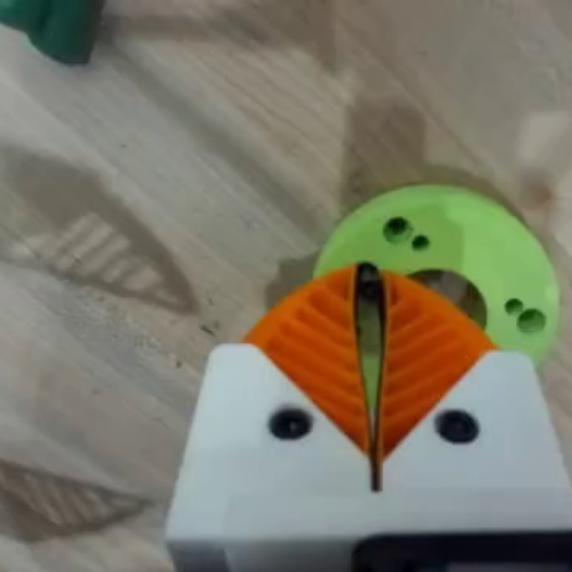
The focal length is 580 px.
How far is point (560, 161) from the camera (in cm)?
20.5
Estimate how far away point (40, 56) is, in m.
0.195
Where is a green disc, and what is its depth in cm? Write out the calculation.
Pixel: (431, 228)
Edge pixels: (350, 216), (558, 299)
Apparent span = √((558 − 350)² + (299 − 216)²) = 224 px
Real span ≈ 7.7 cm
Distance from the camera = focal length × real span / apparent span = 580 × 7.7 / 224 = 19.9 cm
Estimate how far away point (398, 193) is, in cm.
20.3
